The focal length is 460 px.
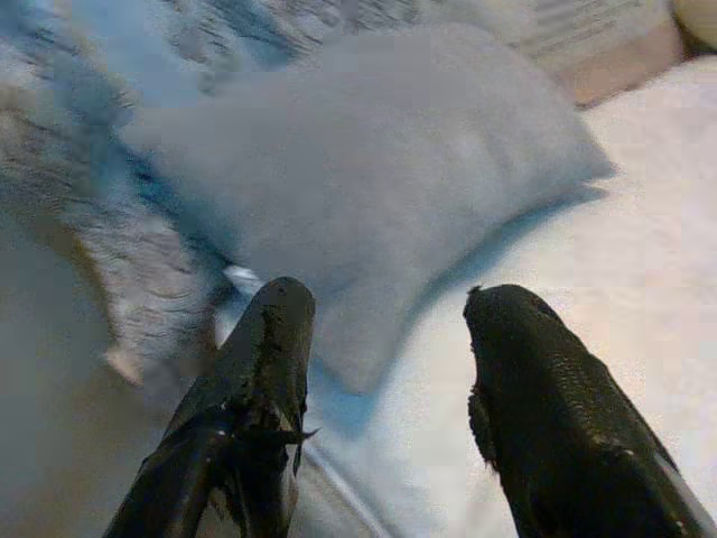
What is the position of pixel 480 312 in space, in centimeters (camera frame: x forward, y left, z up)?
(9.4, -2.5, -1.0)

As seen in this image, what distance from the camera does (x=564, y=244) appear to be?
445 mm

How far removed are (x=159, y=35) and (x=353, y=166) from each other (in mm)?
205

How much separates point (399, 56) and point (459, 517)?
14.15 inches

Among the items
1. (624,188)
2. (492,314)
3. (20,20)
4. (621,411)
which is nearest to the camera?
(621,411)

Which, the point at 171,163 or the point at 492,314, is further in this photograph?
the point at 171,163

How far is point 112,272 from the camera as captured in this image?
0.373 metres

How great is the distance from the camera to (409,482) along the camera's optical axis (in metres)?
0.315

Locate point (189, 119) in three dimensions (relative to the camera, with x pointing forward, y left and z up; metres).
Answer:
(0.338, 0.129, 0.110)

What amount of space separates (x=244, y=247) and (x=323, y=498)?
8.84 inches

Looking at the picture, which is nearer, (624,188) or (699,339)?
(699,339)

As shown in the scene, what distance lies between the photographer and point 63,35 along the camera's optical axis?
1.064 ft

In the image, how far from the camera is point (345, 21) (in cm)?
46.9

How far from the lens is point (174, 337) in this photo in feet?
1.235

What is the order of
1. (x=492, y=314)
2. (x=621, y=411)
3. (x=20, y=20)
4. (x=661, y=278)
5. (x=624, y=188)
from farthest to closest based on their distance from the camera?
(x=624, y=188) → (x=661, y=278) → (x=20, y=20) → (x=492, y=314) → (x=621, y=411)

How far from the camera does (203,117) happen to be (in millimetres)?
338

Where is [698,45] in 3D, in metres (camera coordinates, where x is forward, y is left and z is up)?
(0.926, -0.696, 0.452)

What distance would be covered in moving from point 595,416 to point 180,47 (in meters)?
0.416

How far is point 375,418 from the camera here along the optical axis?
334 millimetres

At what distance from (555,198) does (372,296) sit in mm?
251

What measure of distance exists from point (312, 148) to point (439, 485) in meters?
0.248

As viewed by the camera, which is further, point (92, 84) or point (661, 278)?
point (661, 278)

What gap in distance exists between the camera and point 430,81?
14.95 inches
